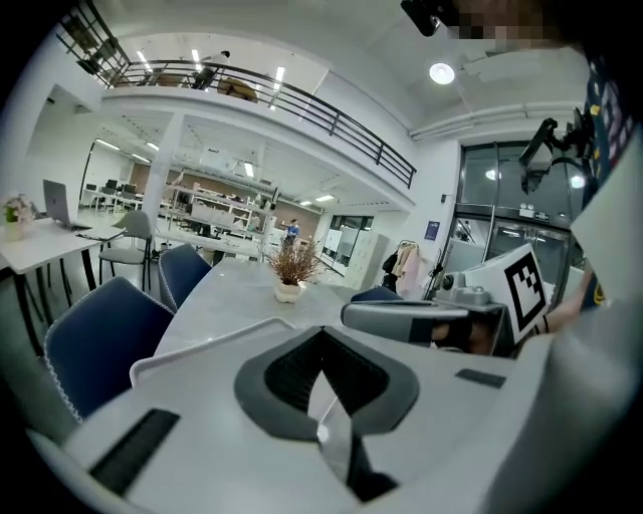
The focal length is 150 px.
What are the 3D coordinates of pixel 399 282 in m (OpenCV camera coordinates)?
(1.797, 0.691, 3.239)

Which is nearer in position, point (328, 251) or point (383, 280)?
point (383, 280)

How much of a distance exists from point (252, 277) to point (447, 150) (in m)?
4.95

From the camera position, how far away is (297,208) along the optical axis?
5.65m

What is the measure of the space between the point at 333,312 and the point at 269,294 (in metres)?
0.28

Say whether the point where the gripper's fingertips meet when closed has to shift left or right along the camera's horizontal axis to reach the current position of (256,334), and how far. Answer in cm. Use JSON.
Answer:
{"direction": "left", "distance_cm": 17.8}

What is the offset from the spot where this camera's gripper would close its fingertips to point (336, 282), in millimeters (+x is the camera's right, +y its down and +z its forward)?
(417, 821, 4247)

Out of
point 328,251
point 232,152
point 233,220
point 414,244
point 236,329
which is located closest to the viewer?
point 236,329

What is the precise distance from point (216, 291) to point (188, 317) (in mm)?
182

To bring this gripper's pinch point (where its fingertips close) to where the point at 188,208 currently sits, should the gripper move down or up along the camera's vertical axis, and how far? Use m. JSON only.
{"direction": "up", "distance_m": 0.895}

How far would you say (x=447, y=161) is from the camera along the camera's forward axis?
109.00 inches

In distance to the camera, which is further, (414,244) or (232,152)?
(232,152)

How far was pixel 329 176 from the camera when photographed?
12.270ft

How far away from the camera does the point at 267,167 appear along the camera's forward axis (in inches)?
155.92

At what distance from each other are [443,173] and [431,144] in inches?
46.57

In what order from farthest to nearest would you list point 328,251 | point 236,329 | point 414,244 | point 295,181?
point 328,251 > point 295,181 > point 414,244 > point 236,329

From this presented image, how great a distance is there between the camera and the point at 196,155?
127.34 inches

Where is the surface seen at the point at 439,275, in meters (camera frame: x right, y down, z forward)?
(2.722, 0.528, 2.960)

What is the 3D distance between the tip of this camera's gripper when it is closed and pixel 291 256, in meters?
0.46

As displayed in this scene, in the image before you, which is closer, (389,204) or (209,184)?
(389,204)

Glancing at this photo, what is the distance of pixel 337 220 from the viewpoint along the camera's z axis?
5.98 meters

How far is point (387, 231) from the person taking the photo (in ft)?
14.00

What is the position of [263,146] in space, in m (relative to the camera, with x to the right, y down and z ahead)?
(-1.214, -2.251, 2.687)

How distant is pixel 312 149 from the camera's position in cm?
237.3

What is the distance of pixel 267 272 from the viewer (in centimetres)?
86.4

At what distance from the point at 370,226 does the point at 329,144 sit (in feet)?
10.84

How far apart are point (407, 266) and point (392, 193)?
175.4 centimetres
